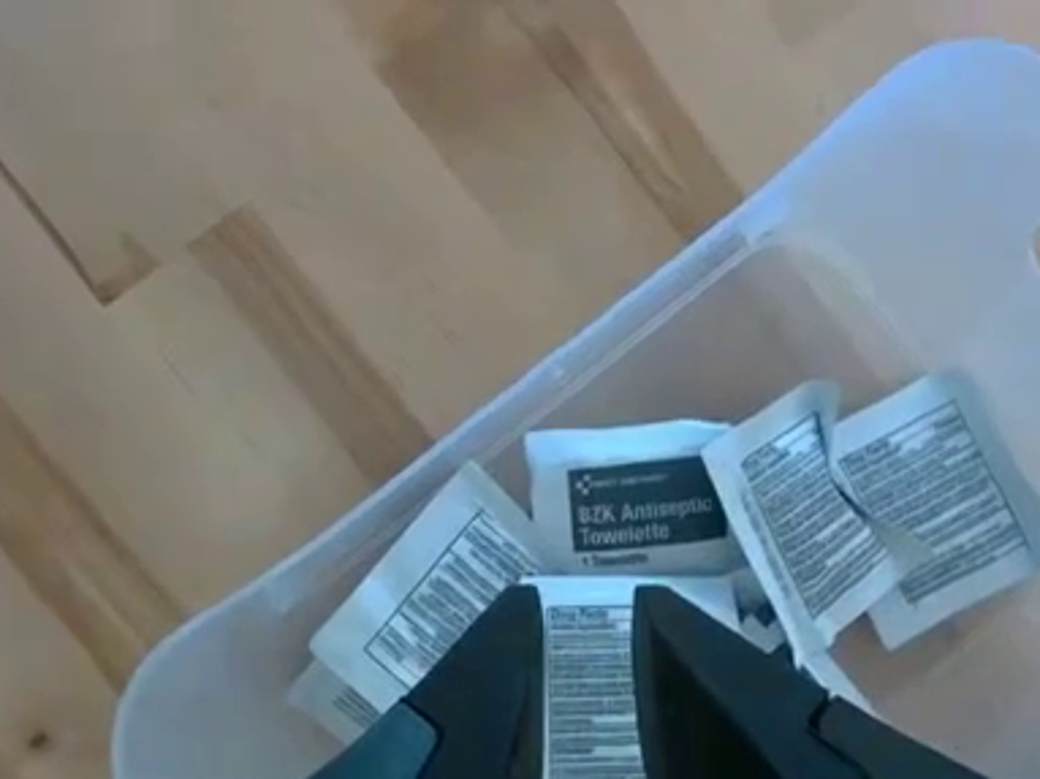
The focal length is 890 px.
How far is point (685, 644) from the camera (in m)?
0.089
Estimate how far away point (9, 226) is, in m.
0.212
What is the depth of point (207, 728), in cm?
21.7
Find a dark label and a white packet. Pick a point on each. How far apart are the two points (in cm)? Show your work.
Dark label: at (644, 503), depth: about 20.8 cm
White packet: at (468, 546), depth: about 20.3 cm
Difference across the image: about 4.2 cm
Depth difference = 20.8 - 20.3 = 0.5 cm
Total distance = sqrt(difference across the image^2 + depth difference^2) = sqrt(4.2^2 + 0.5^2) = 4.2 cm
